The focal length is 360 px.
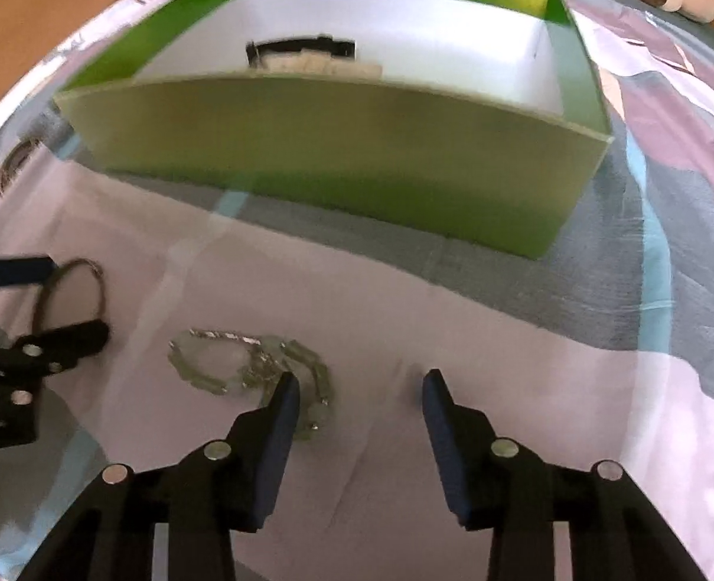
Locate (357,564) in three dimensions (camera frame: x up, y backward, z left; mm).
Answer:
(-94, -99, 0)

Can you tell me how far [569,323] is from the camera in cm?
13.1

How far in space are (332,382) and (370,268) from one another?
0.160ft

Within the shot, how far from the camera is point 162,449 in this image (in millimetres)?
121

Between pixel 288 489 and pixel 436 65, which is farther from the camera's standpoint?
pixel 436 65

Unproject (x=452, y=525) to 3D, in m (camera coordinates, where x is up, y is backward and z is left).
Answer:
(-0.081, -0.103, -0.032)

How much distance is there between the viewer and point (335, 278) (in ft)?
0.488

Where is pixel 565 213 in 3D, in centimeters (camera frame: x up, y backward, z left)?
(2.8, -11.5, -7.6)

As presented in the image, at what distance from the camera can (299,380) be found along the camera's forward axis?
131 mm

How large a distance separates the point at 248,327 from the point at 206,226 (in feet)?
0.201

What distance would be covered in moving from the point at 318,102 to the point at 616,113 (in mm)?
205

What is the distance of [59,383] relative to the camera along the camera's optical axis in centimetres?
13.5

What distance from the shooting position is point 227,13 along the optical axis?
24.0 cm

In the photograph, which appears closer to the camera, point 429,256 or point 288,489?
point 288,489

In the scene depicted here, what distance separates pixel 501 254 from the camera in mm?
148

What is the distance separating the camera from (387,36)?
23.9 centimetres

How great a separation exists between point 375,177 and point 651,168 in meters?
0.184

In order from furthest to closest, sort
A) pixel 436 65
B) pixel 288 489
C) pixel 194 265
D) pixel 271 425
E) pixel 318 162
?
pixel 436 65 → pixel 194 265 → pixel 318 162 → pixel 288 489 → pixel 271 425

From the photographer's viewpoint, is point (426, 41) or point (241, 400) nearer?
point (241, 400)

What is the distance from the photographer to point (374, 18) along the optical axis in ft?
0.774

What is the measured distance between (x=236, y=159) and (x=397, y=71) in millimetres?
134

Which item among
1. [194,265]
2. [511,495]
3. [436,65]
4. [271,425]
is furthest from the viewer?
[436,65]

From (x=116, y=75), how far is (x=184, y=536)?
261 mm
